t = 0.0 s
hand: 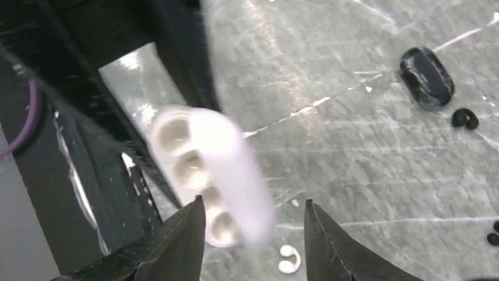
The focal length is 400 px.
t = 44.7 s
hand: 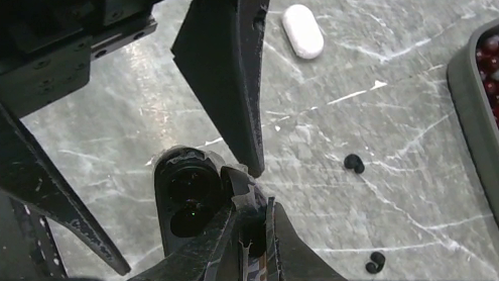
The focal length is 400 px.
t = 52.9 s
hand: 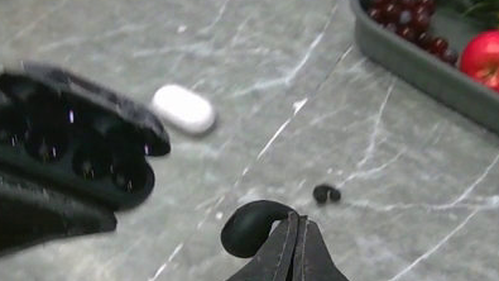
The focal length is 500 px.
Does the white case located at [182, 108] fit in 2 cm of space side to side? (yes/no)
no
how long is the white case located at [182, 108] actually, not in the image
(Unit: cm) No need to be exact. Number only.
7
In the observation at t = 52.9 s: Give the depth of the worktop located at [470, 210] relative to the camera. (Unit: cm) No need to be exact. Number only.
51
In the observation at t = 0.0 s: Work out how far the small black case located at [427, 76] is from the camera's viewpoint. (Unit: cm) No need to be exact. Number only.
39
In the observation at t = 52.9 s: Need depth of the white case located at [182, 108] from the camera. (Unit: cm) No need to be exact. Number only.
50
